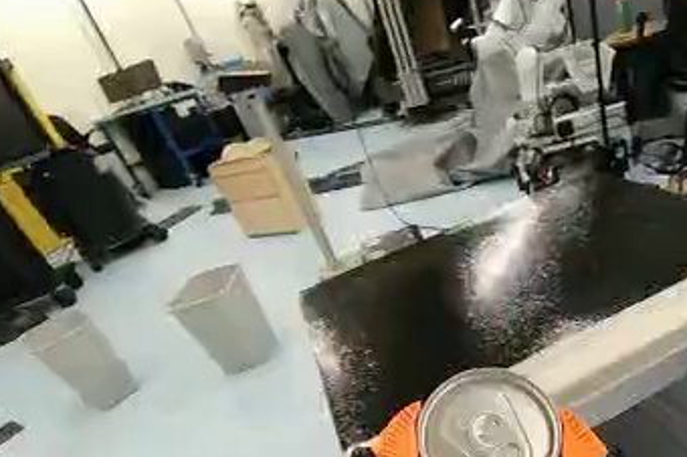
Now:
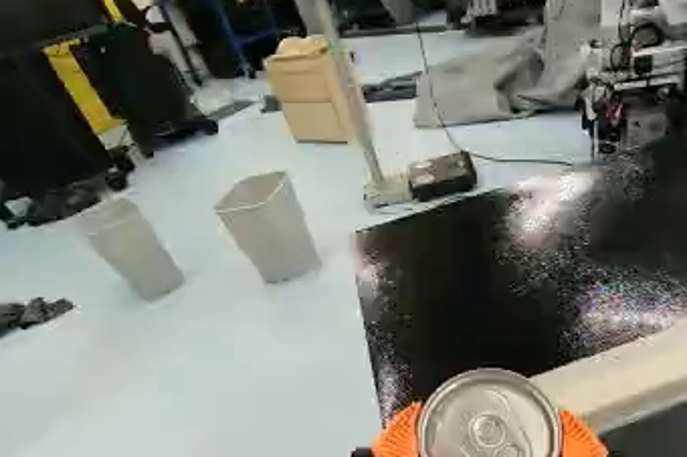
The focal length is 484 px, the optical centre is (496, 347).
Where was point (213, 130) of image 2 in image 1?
[162, 237]
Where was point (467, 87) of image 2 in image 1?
[408, 169]
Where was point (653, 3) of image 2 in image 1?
[565, 76]
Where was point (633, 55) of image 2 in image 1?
[554, 121]
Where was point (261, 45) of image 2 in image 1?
[205, 154]
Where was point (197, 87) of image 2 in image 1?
[144, 200]
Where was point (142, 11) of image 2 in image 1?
[85, 135]
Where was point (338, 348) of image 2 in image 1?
[306, 428]
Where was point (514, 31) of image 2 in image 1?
[445, 116]
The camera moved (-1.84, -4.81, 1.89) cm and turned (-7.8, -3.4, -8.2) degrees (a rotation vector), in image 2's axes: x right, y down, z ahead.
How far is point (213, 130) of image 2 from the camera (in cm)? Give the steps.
Same point in image 1: (162, 237)
Lens distortion: small
Without the rotation = (162, 237) rotated by (7.8, 3.4, 8.2) degrees = (212, 125)
Shift in y = 125 - 130 = -5 px, too small to triangulate
Estimated depth ≈ 440.7 cm
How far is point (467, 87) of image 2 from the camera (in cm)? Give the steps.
Same point in image 1: (408, 169)
Lens distortion: small
Without the rotation = (408, 169) rotated by (7.8, 3.4, 8.2) degrees = (465, 82)
Shift in y = 82 - 87 = -5 px, too small to triangulate
Estimated depth ≈ 357.5 cm
